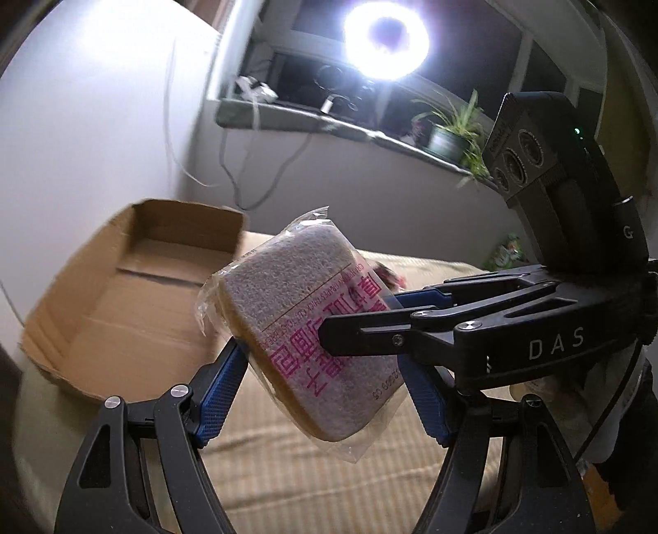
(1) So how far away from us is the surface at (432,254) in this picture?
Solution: Roughly 895 mm from the viewpoint.
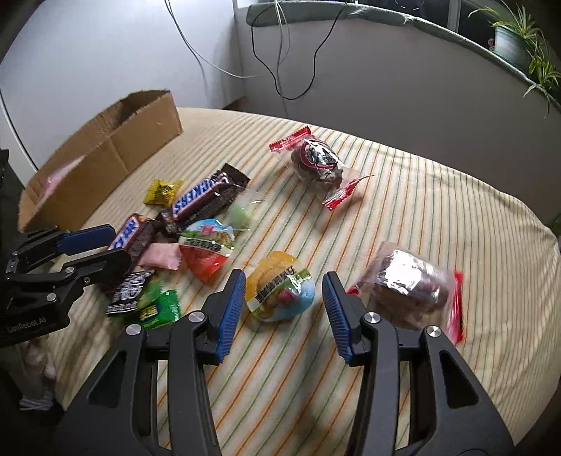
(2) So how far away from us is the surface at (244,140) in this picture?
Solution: Roughly 230 mm from the viewpoint.
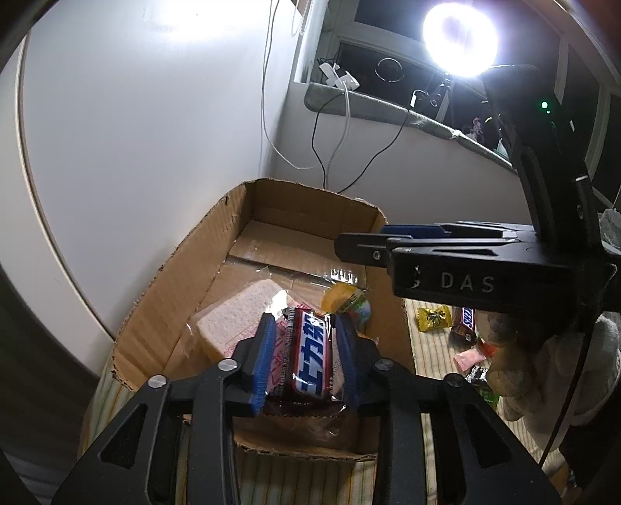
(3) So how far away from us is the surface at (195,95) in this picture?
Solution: Roughly 189 mm from the viewpoint.
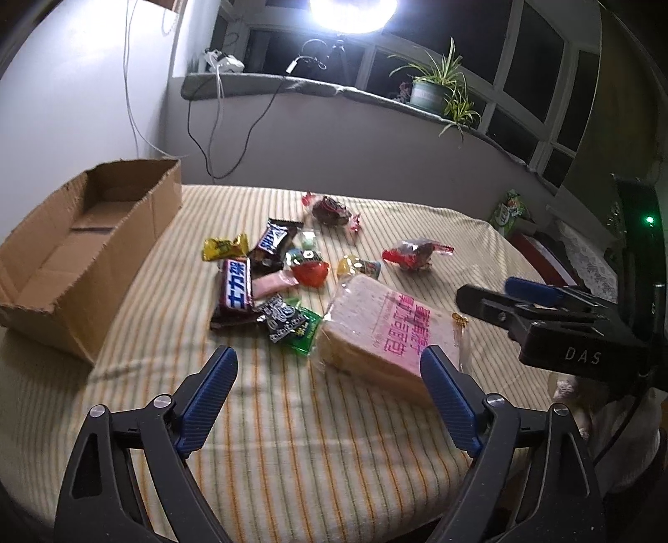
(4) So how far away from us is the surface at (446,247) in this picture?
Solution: Roughly 288 mm from the viewpoint.
